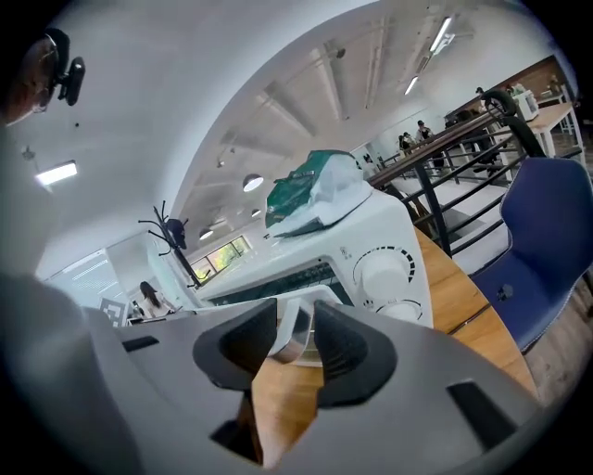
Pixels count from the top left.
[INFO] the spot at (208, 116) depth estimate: 90.8 centimeters.
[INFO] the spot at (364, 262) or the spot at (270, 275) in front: The spot at (364, 262).
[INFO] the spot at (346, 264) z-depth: 11.6 centimeters.
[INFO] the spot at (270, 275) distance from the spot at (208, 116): 154.8 centimeters.
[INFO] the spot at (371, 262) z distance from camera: 10.3 centimeters.
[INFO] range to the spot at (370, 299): 11.8 centimeters.
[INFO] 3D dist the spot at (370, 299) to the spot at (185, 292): 131.9 centimeters.
